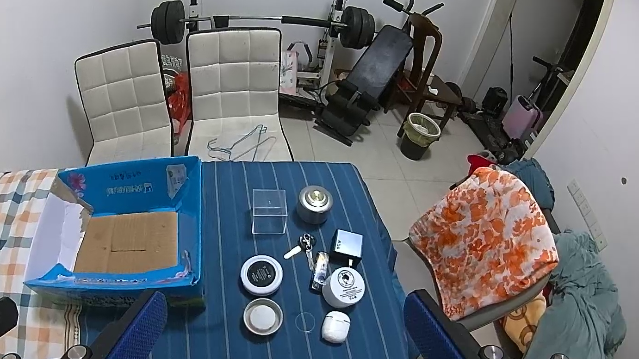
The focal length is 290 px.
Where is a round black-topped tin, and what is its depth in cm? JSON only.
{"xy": [261, 275], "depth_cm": 48.7}
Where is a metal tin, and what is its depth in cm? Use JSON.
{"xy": [313, 204], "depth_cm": 56.1}
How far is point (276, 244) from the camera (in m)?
0.550
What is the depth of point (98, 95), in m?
0.982
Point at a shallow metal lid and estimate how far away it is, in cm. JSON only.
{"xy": [263, 316], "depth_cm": 44.6}
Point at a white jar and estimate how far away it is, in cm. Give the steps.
Location: (344, 287)
Endpoints: (330, 305), (358, 272)
Size in the image = sqrt((358 - 330)**2 + (305 - 272)**2) = 43 px
Real size ~ 7.6 cm
Distance = focal length * real size / size in the image = 290 * 7.6 / 43 = 51.3 cm
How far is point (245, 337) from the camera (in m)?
0.437
